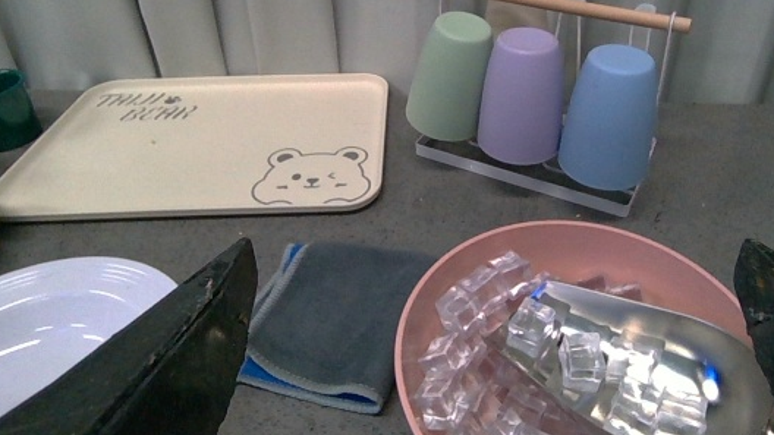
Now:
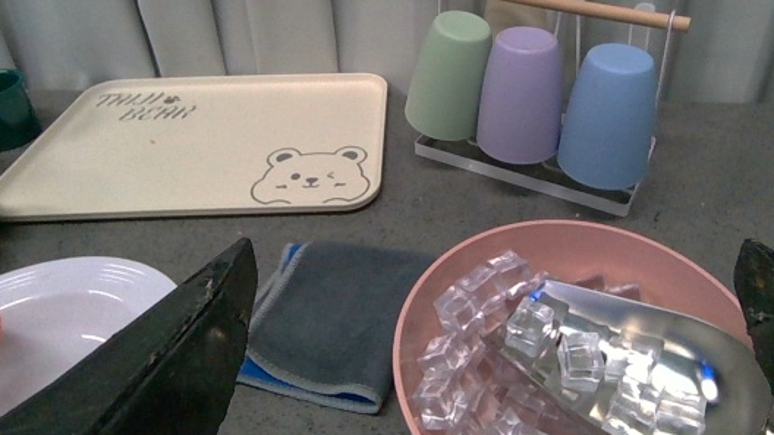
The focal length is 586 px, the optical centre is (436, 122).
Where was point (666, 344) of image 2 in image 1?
[667, 345]
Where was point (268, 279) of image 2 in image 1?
[270, 279]
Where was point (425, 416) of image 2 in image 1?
[427, 416]
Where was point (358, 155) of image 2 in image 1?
[359, 156]
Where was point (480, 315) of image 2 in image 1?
[481, 316]
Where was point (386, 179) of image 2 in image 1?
[387, 180]
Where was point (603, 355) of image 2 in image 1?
[604, 355]
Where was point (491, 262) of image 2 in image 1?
[493, 263]
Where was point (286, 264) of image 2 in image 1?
[287, 264]
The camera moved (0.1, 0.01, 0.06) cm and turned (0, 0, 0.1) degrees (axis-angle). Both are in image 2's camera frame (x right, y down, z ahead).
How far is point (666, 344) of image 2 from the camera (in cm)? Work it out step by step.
Same point in image 1: (667, 345)
Lens distortion: small
Without the rotation = (667, 345) rotated by (0, 0, -0.1) degrees = (667, 345)
Parallax in x = 667 - 666 = 1 px, too small to triangulate
Depth ~ 31.3 cm
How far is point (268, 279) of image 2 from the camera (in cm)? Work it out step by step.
Same point in image 1: (270, 279)
Lens distortion: small
Without the rotation = (270, 279) rotated by (0, 0, -0.1) degrees = (270, 279)
Parallax in x = 270 - 268 = 2 px, too small to triangulate
Depth ~ 47.9 cm
